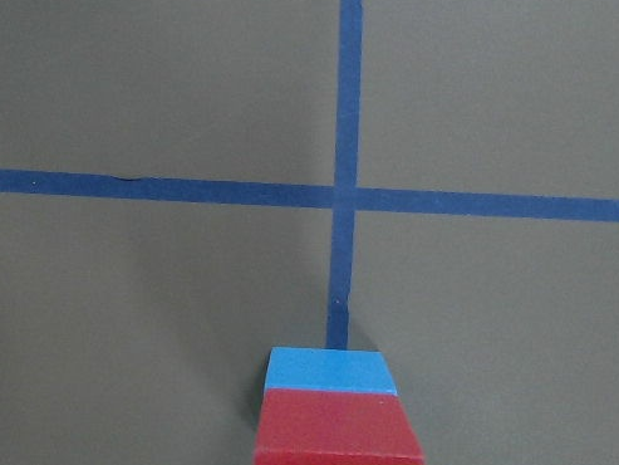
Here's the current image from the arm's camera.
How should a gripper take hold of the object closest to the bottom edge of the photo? Grip it gently by two opposite sides and keep it level so it doesn't knock the piece touching it.
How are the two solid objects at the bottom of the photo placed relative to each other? The red block is right next to the blue block, nearer the bottom of the photo.
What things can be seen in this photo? A red block, a blue block, crossed blue strips, a grey surface
Looking at this photo, what's the depth of the spot at pixel column 397, row 327? (Unit: mm) 265 mm
